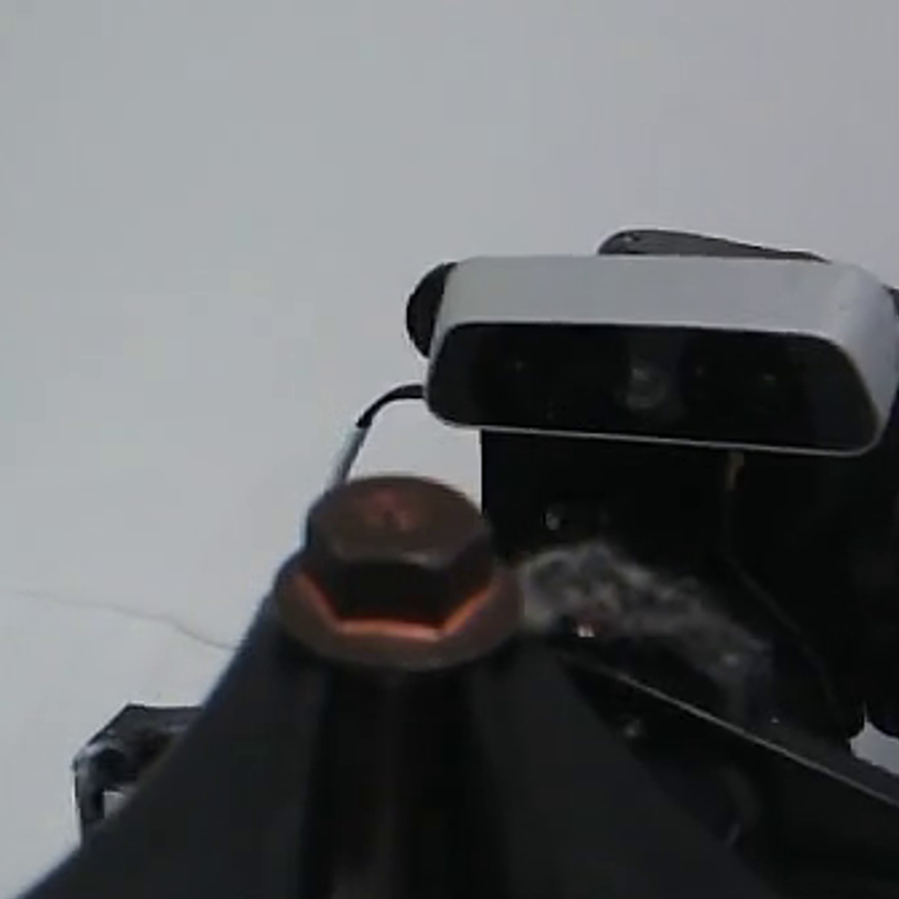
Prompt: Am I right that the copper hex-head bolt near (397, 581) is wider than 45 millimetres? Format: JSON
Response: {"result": false}

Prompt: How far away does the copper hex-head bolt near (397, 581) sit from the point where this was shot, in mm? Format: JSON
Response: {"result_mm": 98}

